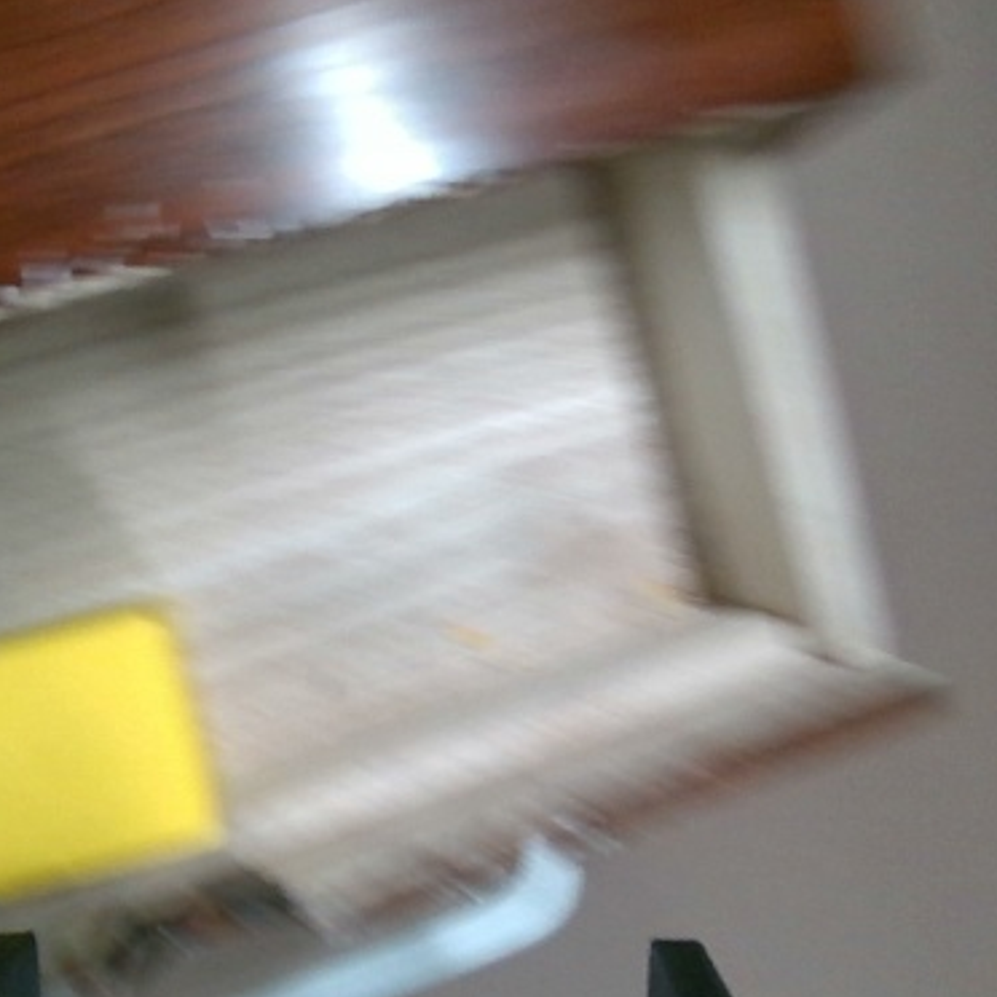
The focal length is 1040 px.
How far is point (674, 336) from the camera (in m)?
0.262
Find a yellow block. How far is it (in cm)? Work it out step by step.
Position in the image: (68, 746)
Endpoints: (36, 631), (101, 874)
Apparent span = √((101 − 36)² + (874 − 631)²) = 252 px
Real span ≈ 5.1 cm
Depth = focal length × real span / apparent span = 1040 × 5.1 / 252 = 21.0 cm
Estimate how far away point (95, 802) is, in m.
0.208
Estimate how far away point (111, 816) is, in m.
0.209
